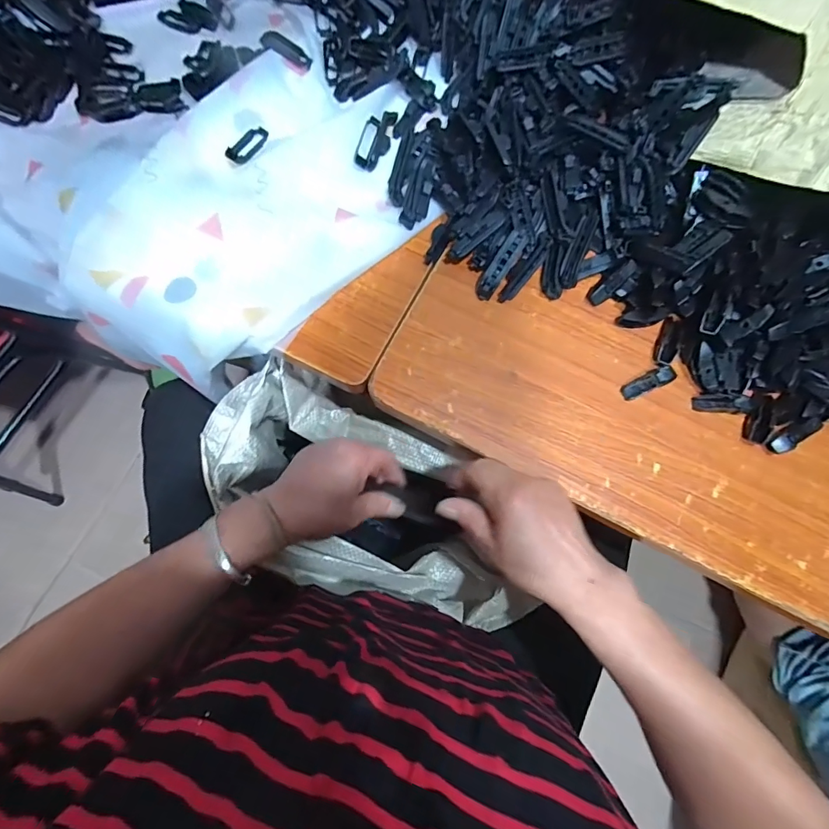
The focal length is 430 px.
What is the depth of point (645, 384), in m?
0.409
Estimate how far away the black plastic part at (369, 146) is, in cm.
46.6
